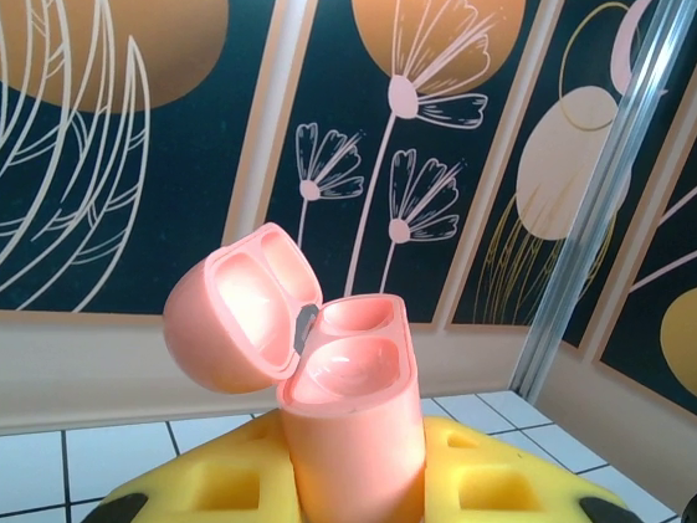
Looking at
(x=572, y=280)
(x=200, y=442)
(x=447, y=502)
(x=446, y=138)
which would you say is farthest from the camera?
(x=572, y=280)

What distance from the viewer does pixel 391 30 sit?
552 mm

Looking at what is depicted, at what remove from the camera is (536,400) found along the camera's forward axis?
3.004 ft

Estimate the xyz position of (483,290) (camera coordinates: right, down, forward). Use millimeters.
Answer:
(220, 46, 793)

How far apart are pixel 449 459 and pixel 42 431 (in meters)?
0.54

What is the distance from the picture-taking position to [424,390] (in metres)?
0.80

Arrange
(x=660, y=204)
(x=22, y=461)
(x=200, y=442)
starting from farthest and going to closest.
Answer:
(x=660, y=204) > (x=200, y=442) > (x=22, y=461)

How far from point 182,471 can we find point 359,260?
0.58m

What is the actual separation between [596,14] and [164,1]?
60.2 centimetres

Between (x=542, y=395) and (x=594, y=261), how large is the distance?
26.6 centimetres

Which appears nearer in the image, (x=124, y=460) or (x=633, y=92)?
(x=124, y=460)

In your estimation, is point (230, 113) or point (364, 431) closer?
point (364, 431)

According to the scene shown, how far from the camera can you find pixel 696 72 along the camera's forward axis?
738mm

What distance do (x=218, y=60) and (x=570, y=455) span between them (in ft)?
2.30

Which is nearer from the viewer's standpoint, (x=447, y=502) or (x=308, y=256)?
(x=447, y=502)

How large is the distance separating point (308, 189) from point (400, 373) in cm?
51.0

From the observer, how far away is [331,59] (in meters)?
0.53

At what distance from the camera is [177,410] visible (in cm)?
57.3

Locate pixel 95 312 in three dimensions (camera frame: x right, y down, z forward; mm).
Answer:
(-257, 52, 499)

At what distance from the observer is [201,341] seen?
0.07 m

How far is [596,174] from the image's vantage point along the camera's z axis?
826 mm

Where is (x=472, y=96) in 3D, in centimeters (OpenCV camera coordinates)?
(16.3, -21.7, 64.1)

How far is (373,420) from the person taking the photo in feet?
0.21
